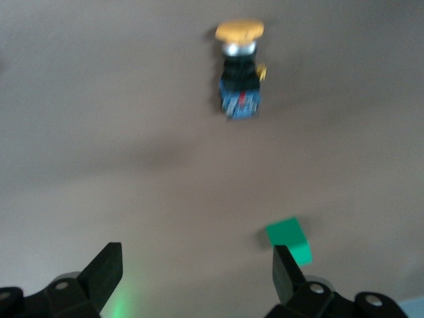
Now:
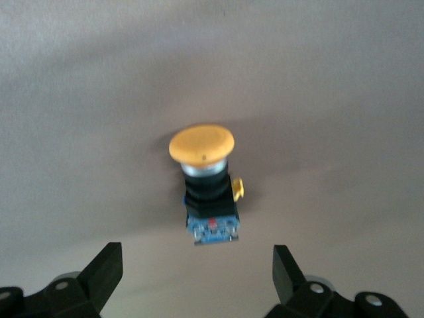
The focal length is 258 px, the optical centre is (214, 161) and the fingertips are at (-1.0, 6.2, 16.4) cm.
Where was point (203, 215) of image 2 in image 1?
[236, 88]
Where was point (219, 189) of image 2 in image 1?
[250, 68]
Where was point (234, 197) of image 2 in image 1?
[259, 78]
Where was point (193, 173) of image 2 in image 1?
[231, 53]
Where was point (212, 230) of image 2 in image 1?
[241, 107]
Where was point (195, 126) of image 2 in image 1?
[237, 17]
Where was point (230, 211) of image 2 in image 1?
[257, 87]
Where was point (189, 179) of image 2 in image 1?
[228, 58]
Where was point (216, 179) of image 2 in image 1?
[248, 59]
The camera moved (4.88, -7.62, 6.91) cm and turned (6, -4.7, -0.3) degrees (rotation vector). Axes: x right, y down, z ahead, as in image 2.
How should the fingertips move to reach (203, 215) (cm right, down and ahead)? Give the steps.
Match in image 1: (236, 88)
Lens distortion: small
Without the rotation = (236, 88) rotated by (-6, 4.7, 0.3) degrees = (257, 116)
Shift in y = 116 − 215 = -99 px
Pixels from centre = 116 − 161 = -45 px
Depth = (focal length × move down − pixels from centre × move ahead) / shift = (258 × (-7.62) − (-45) × 6.91) / (-99) = (-1965.96 − (-310.95)) / (-99) = -1655.01 / (-99) = 16.7 cm
Right of the camera = (x − centre x) × depth / focal length = (203 − 214) × 16.7 / 258 = -0.7 cm
Down from the camera = (y − centre y) × depth / focal length = (215 − 161) × 16.7 / 258 = 3.5 cm
Offset = (right, down, depth) − fingertips = (-0.7, 3.5, 16.7) − (-1.0, 6.2, 16.4) = (0.3, -2.7, 0.3) cm
Between the fingers? no
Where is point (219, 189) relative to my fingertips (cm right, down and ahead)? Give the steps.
Match in image 1: (250, 68)
Lens distortion: small
Without the rotation = (250, 68) rotated by (-6, 4.7, 0.3) degrees = (271, 97)
Shift in y = 97 − 189 = -92 px
Pixels from centre = 97 − 161 = -64 px
Depth = (focal length × move down − pixels from centre × move ahead) / shift = (258 × (-7.62) − (-64) × 6.91) / (-92) = (-1965.96 − (-442.24)) / (-92) = -1523.72 / (-92) = 16.6 cm
Right of the camera = (x − centre x) × depth / focal length = (219 − 214) × 16.6 / 258 = 0.3 cm
Down from the camera = (y − centre y) × depth / focal length = (189 − 161) × 16.6 / 258 = 1.8 cm
Offset = (right, down, depth) − fingertips = (0.3, 1.8, 16.6) − (-1.0, 6.2, 16.4) = (1.3, -4.4, 0.2) cm
Between the fingers? no
